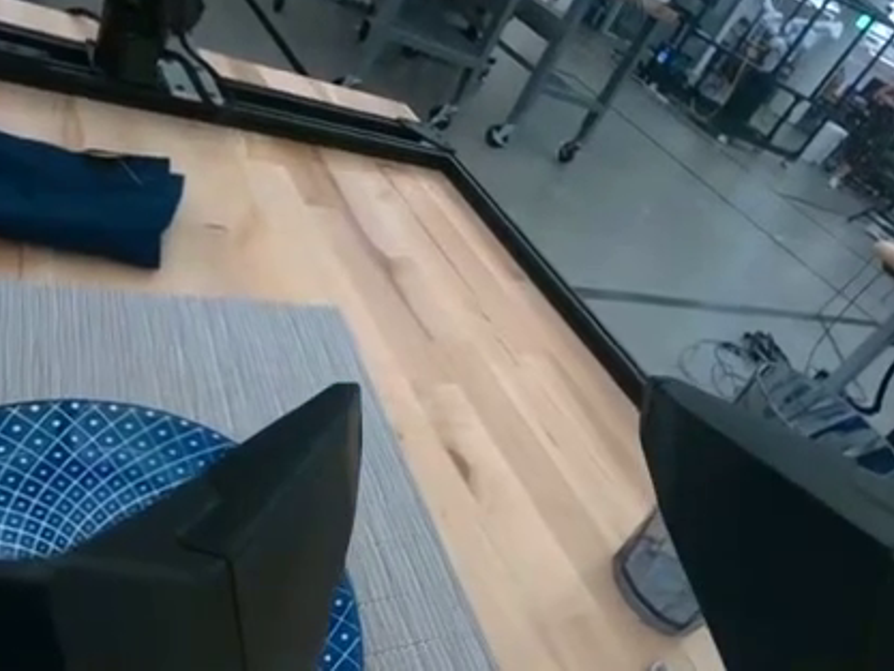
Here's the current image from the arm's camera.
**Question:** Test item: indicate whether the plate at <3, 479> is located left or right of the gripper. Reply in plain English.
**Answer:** With respect to the fingers, the plate at <3, 479> is located on the left.

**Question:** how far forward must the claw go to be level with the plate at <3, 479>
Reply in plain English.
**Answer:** The forward offset of the plate at <3, 479> from the gripper's fingertips along the gripper's pointing direction is 15.0 cm.

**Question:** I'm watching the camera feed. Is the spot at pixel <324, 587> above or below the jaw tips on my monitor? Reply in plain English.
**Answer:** The spot at pixel <324, 587> appears below the jaw tips in the 2D image.

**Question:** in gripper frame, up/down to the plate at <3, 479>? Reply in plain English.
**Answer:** In the end effector frame, the vertical misalignment between the approach axis and the plate at <3, 479> is 12.4 cm down.

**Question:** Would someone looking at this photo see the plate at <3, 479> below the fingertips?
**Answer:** Yes.

